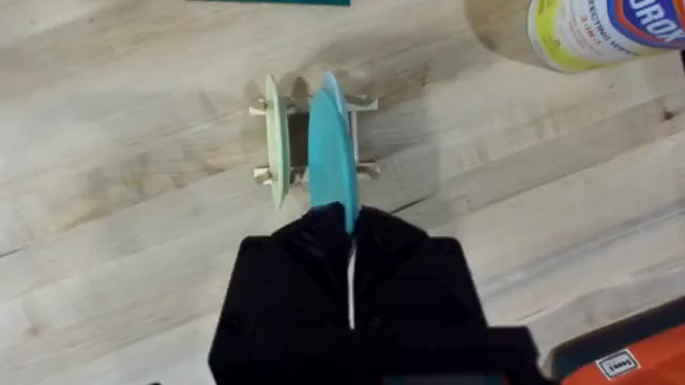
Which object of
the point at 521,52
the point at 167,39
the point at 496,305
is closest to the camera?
the point at 167,39

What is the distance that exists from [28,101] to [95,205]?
0.117 metres

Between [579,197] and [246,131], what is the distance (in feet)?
1.212

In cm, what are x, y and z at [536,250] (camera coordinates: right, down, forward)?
(21.3, 7.2, 44.0)

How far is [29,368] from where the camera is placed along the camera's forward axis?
41.0 cm

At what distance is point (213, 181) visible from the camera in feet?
1.317

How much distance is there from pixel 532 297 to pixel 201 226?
0.375 m

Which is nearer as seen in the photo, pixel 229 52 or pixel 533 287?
pixel 229 52

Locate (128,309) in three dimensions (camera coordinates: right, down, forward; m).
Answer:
(-0.230, 0.129, 0.411)

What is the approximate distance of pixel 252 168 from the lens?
15.87 inches

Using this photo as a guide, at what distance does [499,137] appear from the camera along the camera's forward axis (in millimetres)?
420

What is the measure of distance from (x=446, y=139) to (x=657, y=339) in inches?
12.46

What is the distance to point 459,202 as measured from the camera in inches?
16.75

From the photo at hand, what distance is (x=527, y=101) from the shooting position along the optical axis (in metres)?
0.417

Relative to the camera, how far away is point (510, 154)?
42.3cm

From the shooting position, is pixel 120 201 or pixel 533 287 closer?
pixel 120 201

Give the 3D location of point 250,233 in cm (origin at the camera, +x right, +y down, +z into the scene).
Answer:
(-10.1, 4.9, 41.2)

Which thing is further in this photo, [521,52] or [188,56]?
[521,52]

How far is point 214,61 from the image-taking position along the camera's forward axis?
1.268ft

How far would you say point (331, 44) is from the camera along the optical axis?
0.393 metres

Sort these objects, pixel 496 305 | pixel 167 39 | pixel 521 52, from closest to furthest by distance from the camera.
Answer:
pixel 167 39, pixel 521 52, pixel 496 305

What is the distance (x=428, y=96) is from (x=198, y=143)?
0.790 feet

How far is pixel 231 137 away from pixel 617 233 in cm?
44.0
